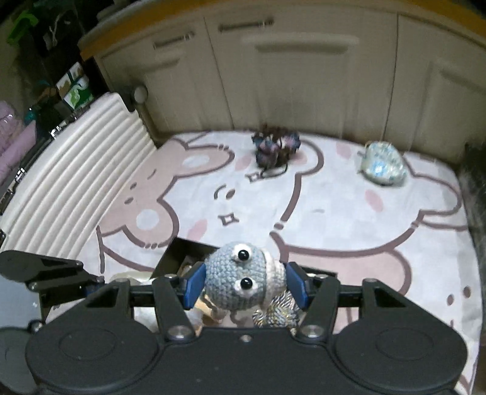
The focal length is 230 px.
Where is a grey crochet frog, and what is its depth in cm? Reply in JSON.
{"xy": [243, 277], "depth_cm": 12.3}
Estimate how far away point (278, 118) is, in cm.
45.6
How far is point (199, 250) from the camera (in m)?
0.270
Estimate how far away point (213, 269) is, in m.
0.130
